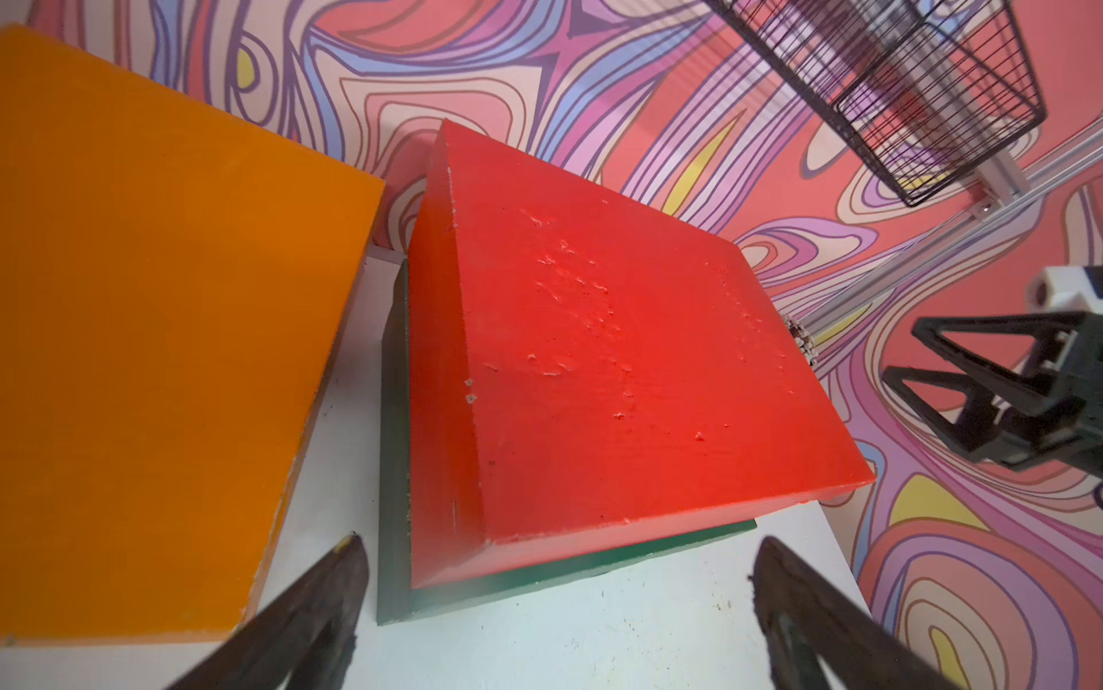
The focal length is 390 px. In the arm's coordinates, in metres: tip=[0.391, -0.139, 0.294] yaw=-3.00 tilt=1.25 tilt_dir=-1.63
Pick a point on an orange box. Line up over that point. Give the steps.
Orange box: at (185, 231)
Going straight down, the gripper lands at: (390, 636)
Gap right in the image ~ -0.185 m
Gap up in the image ~ 0.193 m
Image right, in the arm's axes = (cos(yaw), sin(yaw)) = (cos(-3.00), sin(-3.00)) = (-0.990, -0.141)
Image up, in the arm's axes = (-sin(yaw), cos(yaw)) = (0.141, -0.990)
Move = gap right * image right + gap up * image up = -0.185 * (-0.990, -0.141) + 0.193 * (0.141, -0.990) = (0.210, -0.165) m
New position = tip + move = (0.391, -0.139) + (0.210, -0.165) = (0.601, -0.304) m
Length of the move = sqrt(0.210**2 + (-0.165)**2) = 0.267 m
Lined up to begin with (within 0.02 m)? 0.267 >= 0.02, so no
